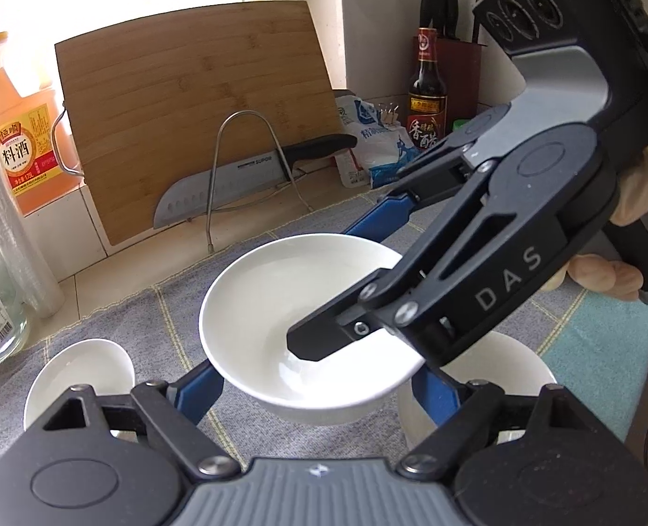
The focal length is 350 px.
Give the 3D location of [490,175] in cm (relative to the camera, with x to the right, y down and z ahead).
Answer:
(5.8, -3.1, 11.0)

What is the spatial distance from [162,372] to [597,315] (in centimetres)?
43.1

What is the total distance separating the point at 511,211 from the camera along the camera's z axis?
0.253ft

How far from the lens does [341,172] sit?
0.523m

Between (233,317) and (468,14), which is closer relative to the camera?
(233,317)

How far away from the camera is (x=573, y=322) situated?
0.280 m

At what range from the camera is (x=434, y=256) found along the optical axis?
10.4 centimetres

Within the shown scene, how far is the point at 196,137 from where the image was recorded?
0.367 meters

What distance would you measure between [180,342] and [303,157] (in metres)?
0.279

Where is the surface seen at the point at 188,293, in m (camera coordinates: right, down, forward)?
(-0.141, 0.030, 0.343)

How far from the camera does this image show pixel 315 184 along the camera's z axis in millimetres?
537

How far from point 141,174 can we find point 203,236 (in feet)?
0.398

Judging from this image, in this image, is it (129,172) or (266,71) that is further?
(266,71)

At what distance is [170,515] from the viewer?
0.039 metres

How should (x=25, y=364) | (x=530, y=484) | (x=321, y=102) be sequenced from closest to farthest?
(x=530, y=484) → (x=25, y=364) → (x=321, y=102)

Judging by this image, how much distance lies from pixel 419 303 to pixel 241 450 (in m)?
0.190

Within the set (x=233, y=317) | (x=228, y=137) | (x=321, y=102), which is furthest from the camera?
(x=321, y=102)

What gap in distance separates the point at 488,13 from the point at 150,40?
1.196 ft

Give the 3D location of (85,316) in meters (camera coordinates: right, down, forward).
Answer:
(-0.262, 0.056, 0.315)

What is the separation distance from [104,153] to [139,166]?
4.5cm

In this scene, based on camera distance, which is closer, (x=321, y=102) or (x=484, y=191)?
(x=484, y=191)

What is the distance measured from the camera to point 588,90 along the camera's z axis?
7.9cm

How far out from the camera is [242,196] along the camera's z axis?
41.6 cm
